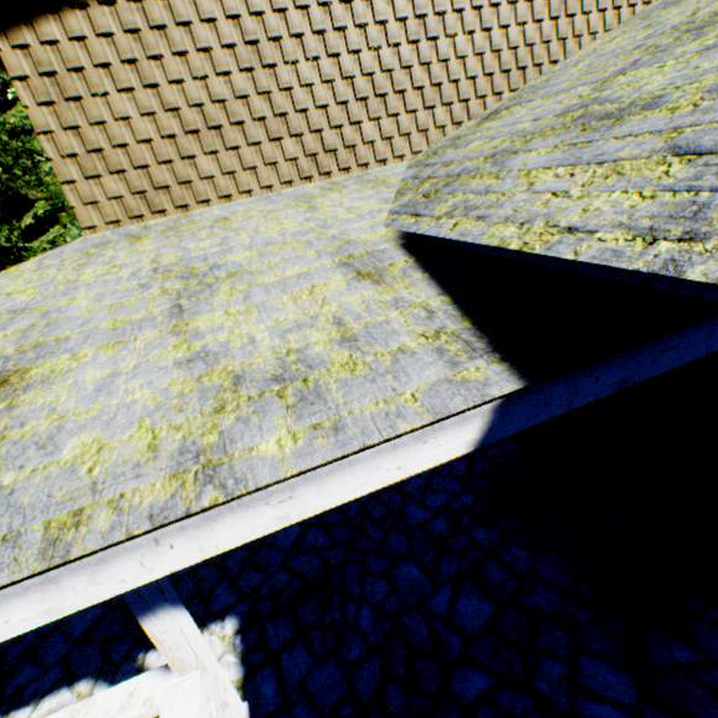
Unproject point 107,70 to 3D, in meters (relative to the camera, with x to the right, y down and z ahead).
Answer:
(-3.16, -3.62, 4.87)

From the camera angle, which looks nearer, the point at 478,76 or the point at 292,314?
the point at 292,314

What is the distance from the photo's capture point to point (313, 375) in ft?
7.50

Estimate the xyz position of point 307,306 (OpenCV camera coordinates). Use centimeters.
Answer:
(-39, -39, 297)

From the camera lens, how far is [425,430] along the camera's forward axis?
204cm

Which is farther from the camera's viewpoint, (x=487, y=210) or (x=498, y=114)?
(x=498, y=114)

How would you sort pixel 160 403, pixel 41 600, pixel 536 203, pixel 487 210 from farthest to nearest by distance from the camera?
pixel 487 210, pixel 536 203, pixel 160 403, pixel 41 600

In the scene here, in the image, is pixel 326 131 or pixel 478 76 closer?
pixel 326 131

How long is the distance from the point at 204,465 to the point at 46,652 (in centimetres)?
465

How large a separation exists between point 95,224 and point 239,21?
3311 millimetres

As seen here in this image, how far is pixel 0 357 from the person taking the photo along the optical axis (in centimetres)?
293

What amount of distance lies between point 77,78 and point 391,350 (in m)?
5.58

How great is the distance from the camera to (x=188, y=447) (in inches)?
76.7

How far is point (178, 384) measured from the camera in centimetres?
238

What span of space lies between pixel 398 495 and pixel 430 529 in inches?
27.9

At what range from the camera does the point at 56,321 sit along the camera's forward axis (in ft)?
10.9

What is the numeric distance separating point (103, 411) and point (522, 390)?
2.35m

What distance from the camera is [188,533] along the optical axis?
179cm

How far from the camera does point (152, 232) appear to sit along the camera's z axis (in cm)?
509

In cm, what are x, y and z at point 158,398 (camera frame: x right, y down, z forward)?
(-118, 23, 229)

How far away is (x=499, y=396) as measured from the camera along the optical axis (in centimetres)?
202

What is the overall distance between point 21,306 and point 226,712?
3991mm

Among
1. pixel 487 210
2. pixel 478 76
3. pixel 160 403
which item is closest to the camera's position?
pixel 160 403
